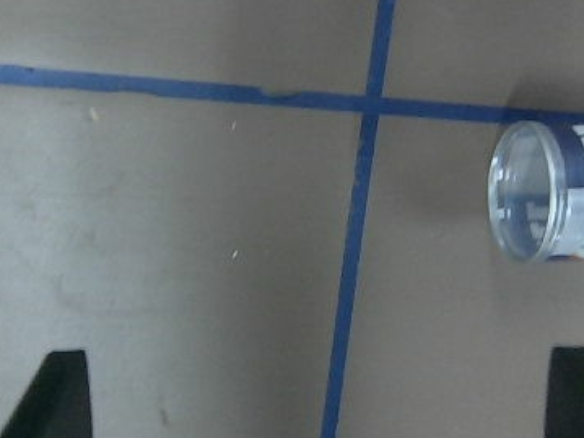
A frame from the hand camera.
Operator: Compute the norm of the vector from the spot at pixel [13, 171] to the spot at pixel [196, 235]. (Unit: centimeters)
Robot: About 10.6 cm.
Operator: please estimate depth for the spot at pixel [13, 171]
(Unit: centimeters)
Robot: That's 40.8 cm.
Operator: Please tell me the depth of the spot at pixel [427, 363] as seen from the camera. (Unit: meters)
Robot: It's roughly 0.481 m from the lens.
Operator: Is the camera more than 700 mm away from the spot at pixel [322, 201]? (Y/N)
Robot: N
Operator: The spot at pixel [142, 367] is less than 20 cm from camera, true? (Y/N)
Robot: N
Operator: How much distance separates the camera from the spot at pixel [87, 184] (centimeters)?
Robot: Looks like 41.6 cm.
